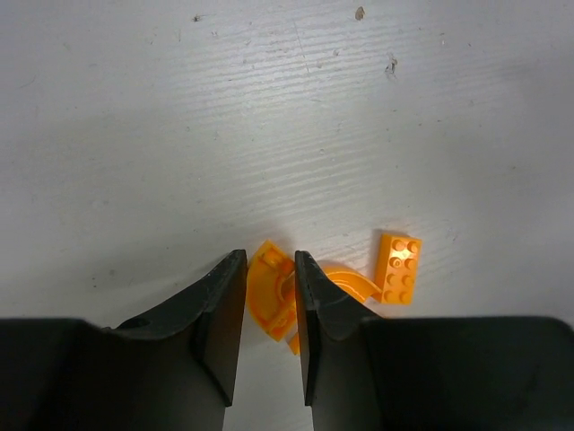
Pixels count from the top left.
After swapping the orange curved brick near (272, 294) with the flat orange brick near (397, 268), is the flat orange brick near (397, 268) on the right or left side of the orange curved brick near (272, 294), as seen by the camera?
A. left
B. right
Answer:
A. left
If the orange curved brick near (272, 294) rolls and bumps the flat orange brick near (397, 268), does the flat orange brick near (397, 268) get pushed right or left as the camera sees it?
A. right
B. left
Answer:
A. right
